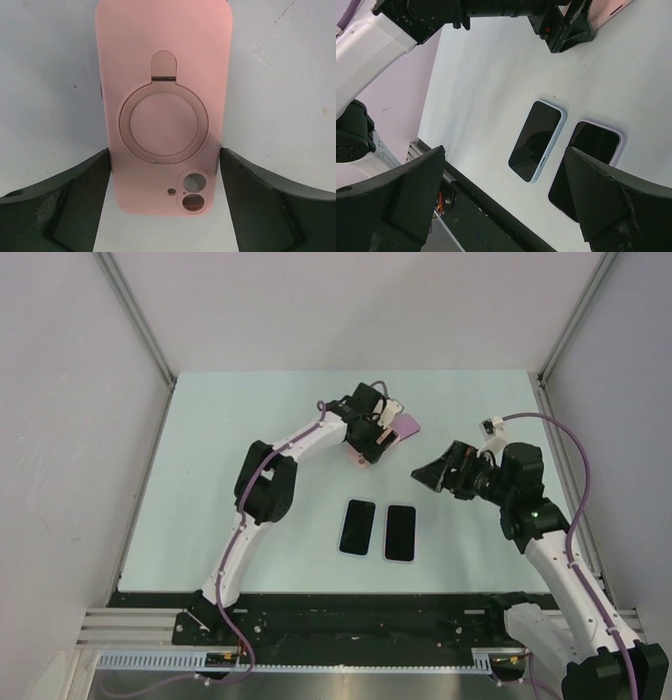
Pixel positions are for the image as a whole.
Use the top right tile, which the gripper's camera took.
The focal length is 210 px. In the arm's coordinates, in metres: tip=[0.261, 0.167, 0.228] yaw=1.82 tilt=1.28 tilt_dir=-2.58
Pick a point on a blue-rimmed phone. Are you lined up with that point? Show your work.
Blue-rimmed phone: at (538, 141)
Where the gripper would land if lowered straight down: (610, 165)
Gap right in the image ≈ -0.117 m
Gap up in the image ≈ 0.049 m
Image right, in the arm's axes = (cos(yaw), sin(yaw)) = (cos(1.82), sin(1.82)) = (-0.247, 0.969)
Image up, in the arm's axes = (-sin(yaw), cos(yaw)) = (-0.969, -0.247)
Move = gap right × image right + gap up × image up = -0.117 × (-0.247, 0.969) + 0.049 × (-0.969, -0.247) = (-0.019, -0.125) m
Goal = tip + move = (0.261, 0.167) + (-0.019, -0.125) = (0.242, 0.042) m
Length of the move = √((-0.019)² + (-0.125)²) = 0.126 m
Lined up (within 0.02 m)? 0.126 ≥ 0.02, so no
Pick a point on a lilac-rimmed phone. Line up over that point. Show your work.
Lilac-rimmed phone: at (596, 141)
Where the gripper would land if lowered straight down: (610, 165)
Gap right in the image ≈ -0.012 m
Gap up in the image ≈ 0.034 m
Image right, in the arm's axes = (cos(yaw), sin(yaw)) = (cos(1.82), sin(1.82)) = (-0.247, 0.969)
Image up, in the arm's axes = (-sin(yaw), cos(yaw)) = (-0.969, -0.247)
Move = gap right × image right + gap up × image up = -0.012 × (-0.247, 0.969) + 0.034 × (-0.969, -0.247) = (-0.030, -0.020) m
Goal = tip + move = (0.261, 0.167) + (-0.030, -0.020) = (0.231, 0.147) m
Length of the move = √((-0.030)² + (-0.020)²) = 0.036 m
Lined up before the move (within 0.02 m)? 0.036 ≥ 0.02, so no
